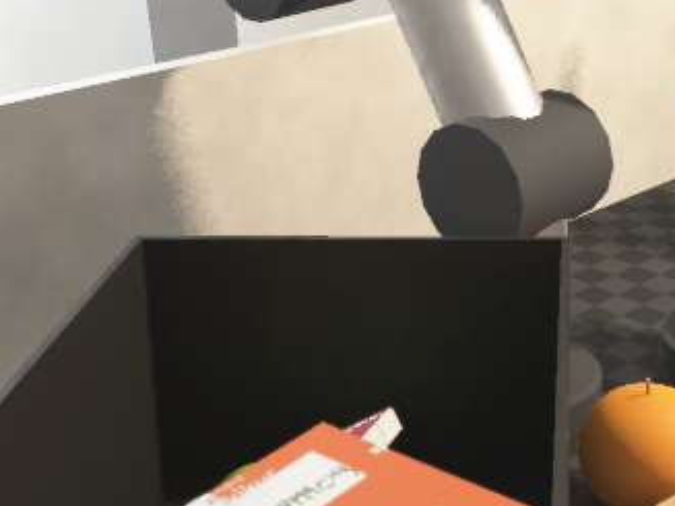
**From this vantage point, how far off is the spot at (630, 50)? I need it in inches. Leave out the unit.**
50

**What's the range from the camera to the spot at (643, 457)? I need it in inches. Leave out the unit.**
27

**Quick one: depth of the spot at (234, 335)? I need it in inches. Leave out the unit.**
30

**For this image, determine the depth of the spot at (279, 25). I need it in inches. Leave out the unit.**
115

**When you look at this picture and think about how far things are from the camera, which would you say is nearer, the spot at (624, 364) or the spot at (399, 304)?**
spot at (399, 304)

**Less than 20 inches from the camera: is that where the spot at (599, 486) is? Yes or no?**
No

